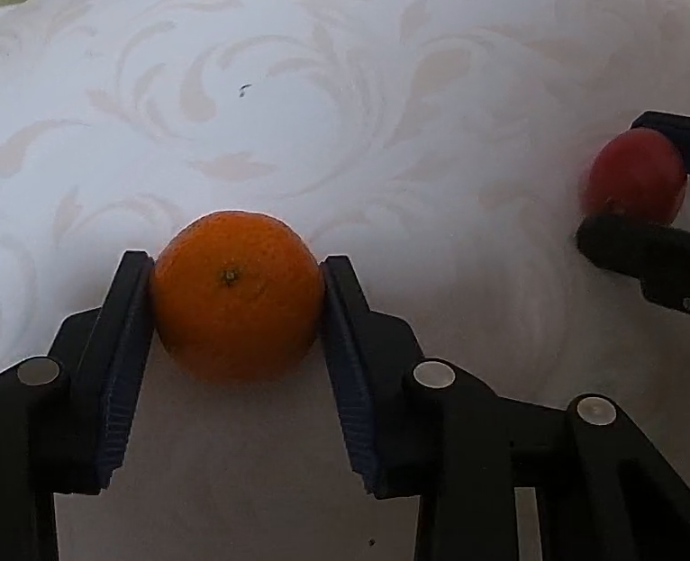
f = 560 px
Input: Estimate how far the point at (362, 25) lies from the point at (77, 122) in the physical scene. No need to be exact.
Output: 9 cm
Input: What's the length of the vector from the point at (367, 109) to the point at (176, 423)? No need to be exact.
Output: 9 cm
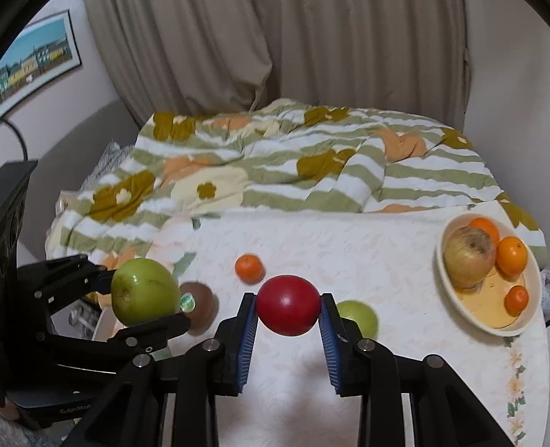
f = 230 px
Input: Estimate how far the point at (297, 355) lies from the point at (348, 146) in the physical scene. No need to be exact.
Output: 76 cm
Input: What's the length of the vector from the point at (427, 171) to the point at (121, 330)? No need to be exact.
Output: 88 cm
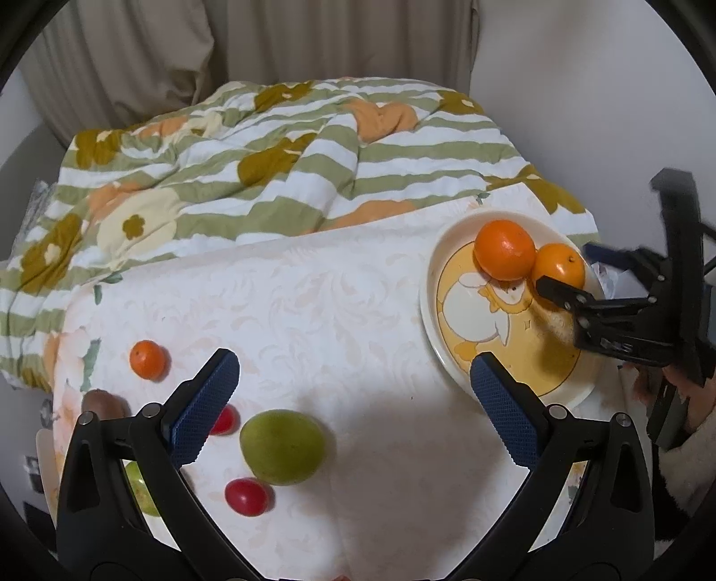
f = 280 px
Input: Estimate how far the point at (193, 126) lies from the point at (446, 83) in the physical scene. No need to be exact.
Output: 116 cm
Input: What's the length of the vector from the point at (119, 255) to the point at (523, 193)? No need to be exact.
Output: 82 cm
